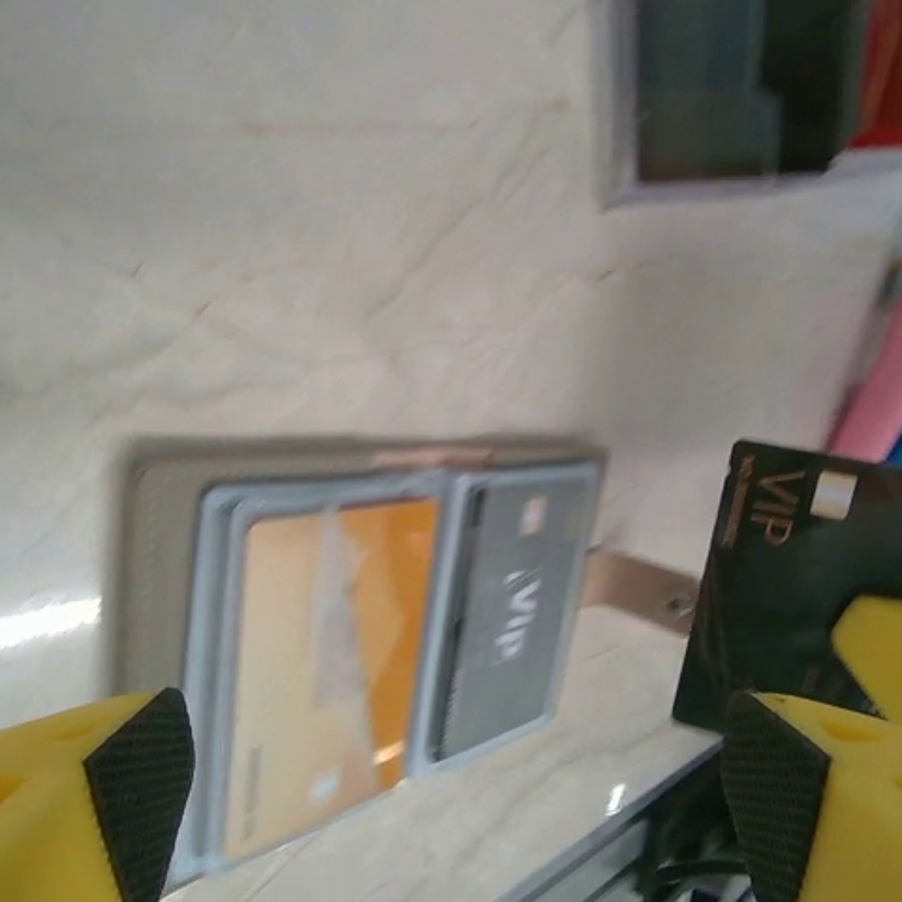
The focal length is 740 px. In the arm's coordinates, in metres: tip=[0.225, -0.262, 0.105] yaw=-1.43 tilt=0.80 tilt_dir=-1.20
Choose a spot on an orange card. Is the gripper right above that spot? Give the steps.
Orange card: at (333, 641)
Spot straight below the gripper: (160, 545)
Error right in the image ≈ 0.036 m
Error up in the image ≈ -0.034 m
Image right, in the arm's axes = (cos(yaw), sin(yaw)) = (cos(-1.43), sin(-1.43)) = (0.140, -0.990)
Image up, in the arm's axes = (-sin(yaw), cos(yaw)) = (0.990, 0.140)
Move = error right × image right + error up × image up = 0.036 × (0.140, -0.990) + (-0.034) × (0.990, 0.140) = (-0.029, -0.040) m
Target = tip + move = (0.225, -0.262) + (-0.029, -0.040) = (0.196, -0.302) m
Length of the move = √((-0.029)² + (-0.040)²) = 0.049 m
Lined up (within 0.02 m)? 0.049 ≥ 0.02, so no
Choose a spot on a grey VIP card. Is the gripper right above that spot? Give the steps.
Grey VIP card: at (510, 602)
Spot straight below the gripper: (160, 545)
Error right in the image ≈ 0.099 m
Error up in the image ≈ -0.047 m
Image right, in the arm's axes = (cos(yaw), sin(yaw)) = (cos(-1.43), sin(-1.43)) = (0.140, -0.990)
Image up, in the arm's axes = (-sin(yaw), cos(yaw)) = (0.990, 0.140)
Move = error right × image right + error up × image up = 0.099 × (0.140, -0.990) + (-0.047) × (0.990, 0.140) = (-0.033, -0.105) m
Target = tip + move = (0.225, -0.262) + (-0.033, -0.105) = (0.192, -0.367) m
Length of the move = √((-0.033)² + (-0.105)²) = 0.110 m
Lined up (within 0.02 m)? 0.110 ≥ 0.02, so no
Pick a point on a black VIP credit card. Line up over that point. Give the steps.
Black VIP credit card: at (824, 545)
Spot straight below the gripper: (160, 545)
Error right in the image ≈ 0.135 m
Error up in the image ≈ -0.017 m
Image right, in the arm's axes = (cos(yaw), sin(yaw)) = (cos(-1.43), sin(-1.43)) = (0.140, -0.990)
Image up, in the arm's axes = (-sin(yaw), cos(yaw)) = (0.990, 0.140)
Move = error right × image right + error up × image up = 0.135 × (0.140, -0.990) + (-0.017) × (0.990, 0.140) = (0.002, -0.136) m
Target = tip + move = (0.225, -0.262) + (0.002, -0.136) = (0.227, -0.398) m
Length of the move = √(0.002² + (-0.136)²) = 0.136 m
Already lined up (within 0.02 m)? 0.136 ≥ 0.02, so no
